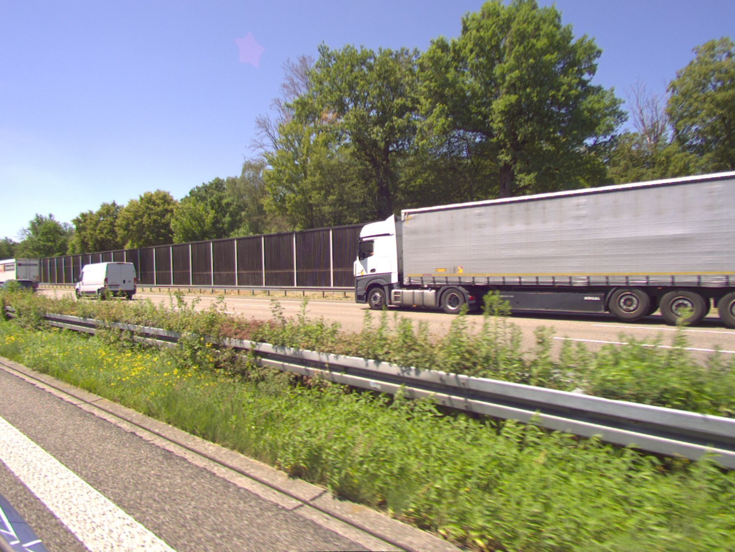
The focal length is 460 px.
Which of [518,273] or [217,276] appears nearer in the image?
[518,273]

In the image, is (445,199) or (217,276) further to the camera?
(217,276)

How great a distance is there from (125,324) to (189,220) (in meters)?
43.4

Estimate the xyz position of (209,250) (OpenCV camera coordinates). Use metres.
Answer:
(-15.04, -2.32, 43.43)

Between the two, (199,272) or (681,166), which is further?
(199,272)

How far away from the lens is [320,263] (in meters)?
33.7

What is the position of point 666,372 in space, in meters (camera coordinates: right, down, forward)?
(1.98, 0.62, 3.08)

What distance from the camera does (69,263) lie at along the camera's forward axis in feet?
229

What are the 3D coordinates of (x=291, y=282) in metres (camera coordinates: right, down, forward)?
(-5.95, 0.48, 35.92)

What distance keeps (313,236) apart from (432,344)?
2550 centimetres

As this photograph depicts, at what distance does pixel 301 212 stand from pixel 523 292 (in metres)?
22.5

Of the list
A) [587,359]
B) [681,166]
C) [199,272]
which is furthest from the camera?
[199,272]

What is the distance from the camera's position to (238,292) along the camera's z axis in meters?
40.6

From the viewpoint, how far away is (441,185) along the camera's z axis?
41621 millimetres

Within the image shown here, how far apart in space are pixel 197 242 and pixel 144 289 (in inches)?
843

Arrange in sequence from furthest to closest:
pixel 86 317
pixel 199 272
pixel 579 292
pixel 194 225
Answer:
1. pixel 194 225
2. pixel 199 272
3. pixel 579 292
4. pixel 86 317

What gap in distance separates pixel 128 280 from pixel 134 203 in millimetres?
29903

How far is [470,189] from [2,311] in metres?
38.7

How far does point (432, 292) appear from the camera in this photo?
17.9m

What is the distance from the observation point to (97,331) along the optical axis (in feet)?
29.7

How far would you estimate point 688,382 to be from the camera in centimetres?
281

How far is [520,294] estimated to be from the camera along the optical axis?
16.3 m

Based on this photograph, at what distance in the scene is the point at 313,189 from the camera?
114 feet
